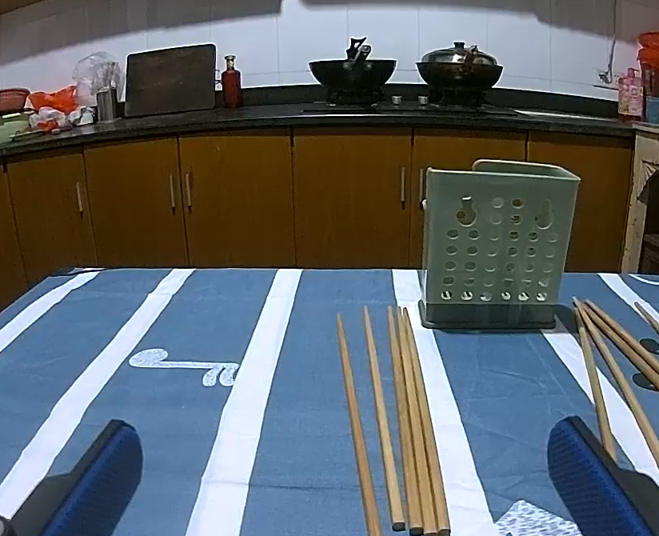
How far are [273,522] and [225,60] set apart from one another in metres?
2.06

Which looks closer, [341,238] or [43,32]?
[341,238]

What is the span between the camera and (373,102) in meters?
1.71

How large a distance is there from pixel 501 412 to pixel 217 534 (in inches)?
7.99

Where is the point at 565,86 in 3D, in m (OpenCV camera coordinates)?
(1.043, -0.823, 1.914)

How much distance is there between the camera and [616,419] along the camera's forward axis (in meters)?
0.29

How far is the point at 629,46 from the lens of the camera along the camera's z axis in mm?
1812

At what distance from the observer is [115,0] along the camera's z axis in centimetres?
189.8

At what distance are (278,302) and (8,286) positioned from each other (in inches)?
66.39

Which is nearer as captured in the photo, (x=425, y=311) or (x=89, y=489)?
(x=89, y=489)

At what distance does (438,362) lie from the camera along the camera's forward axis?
382 mm

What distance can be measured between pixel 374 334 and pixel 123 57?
2.12 m

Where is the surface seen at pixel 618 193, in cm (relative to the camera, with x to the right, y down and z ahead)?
(101.1, -27.4, 150.0)

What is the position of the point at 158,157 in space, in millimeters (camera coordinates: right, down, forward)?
(-577, -376, 1562)

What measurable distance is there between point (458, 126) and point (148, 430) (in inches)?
55.63

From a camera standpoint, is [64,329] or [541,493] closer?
[541,493]

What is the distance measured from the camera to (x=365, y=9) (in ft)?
6.16

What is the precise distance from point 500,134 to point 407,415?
4.527 ft

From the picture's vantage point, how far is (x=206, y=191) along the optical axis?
159.8 centimetres

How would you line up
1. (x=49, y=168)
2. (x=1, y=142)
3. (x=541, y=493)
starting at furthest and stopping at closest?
1. (x=1, y=142)
2. (x=49, y=168)
3. (x=541, y=493)

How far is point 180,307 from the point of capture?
485 millimetres

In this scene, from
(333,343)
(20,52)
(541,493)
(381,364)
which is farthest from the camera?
(20,52)

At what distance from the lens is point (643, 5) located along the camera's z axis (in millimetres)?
1733
